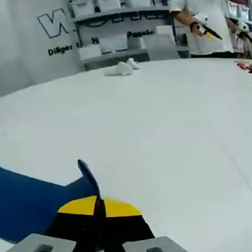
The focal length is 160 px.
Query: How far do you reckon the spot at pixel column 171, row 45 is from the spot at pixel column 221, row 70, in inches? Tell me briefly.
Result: roughly 50.0 in
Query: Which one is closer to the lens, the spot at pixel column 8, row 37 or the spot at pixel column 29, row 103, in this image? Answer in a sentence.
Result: The nearer one is the spot at pixel column 29, row 103.
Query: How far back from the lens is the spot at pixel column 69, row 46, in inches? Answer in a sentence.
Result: The camera is 85.1 in from the spot at pixel column 69, row 46.
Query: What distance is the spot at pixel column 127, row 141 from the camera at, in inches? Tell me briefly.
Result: Roughly 10.8 in.
